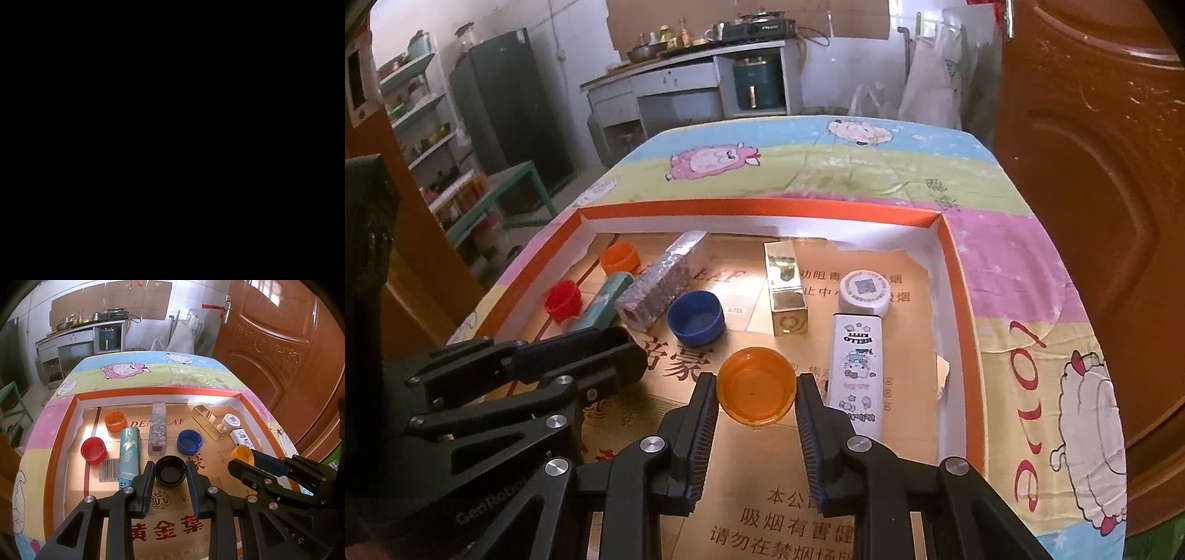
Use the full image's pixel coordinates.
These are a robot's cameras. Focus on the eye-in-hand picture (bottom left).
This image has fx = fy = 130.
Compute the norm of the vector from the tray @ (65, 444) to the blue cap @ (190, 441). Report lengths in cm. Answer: About 16.0 cm.
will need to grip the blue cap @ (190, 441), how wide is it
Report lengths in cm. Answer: About 3.0 cm.
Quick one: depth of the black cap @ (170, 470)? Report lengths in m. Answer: About 0.128 m.
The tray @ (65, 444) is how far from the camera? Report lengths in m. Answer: About 0.125 m.
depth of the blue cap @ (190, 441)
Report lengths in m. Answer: About 0.161 m.
